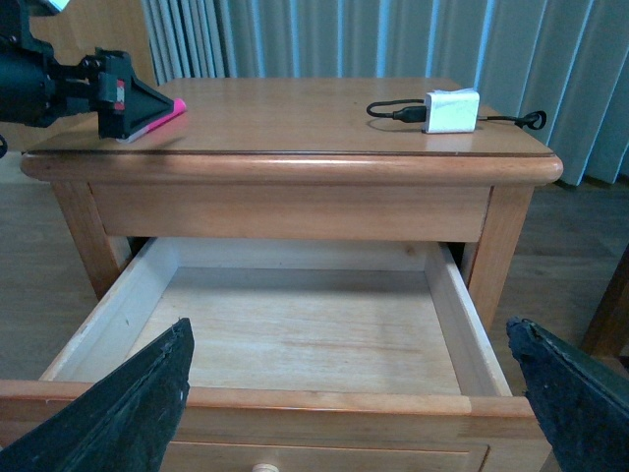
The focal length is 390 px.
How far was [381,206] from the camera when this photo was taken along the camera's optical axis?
36.5 cm

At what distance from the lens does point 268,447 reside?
10.11 inches

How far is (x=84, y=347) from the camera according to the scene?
1.070 ft

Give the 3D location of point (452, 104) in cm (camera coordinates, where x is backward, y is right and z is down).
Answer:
(-37.0, 13.1, -12.9)

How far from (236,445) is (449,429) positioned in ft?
0.453

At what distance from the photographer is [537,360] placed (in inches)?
3.49

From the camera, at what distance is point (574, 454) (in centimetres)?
7.9

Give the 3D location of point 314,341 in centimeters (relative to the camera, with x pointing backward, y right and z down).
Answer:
(-41.7, 0.0, 10.7)

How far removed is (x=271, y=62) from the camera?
1.360m

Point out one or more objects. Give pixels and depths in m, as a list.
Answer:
- white charger (452, 110): 0.374 m

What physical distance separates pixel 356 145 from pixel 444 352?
0.227 metres

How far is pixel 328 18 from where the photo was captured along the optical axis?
127.7cm

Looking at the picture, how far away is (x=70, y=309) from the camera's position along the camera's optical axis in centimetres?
95.9

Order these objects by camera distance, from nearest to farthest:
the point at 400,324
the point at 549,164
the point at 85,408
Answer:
the point at 85,408 < the point at 549,164 < the point at 400,324

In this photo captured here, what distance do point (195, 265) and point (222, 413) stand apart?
0.315m

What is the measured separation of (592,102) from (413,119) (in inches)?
54.14

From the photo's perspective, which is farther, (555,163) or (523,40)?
(523,40)

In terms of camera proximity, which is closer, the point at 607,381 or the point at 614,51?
the point at 607,381
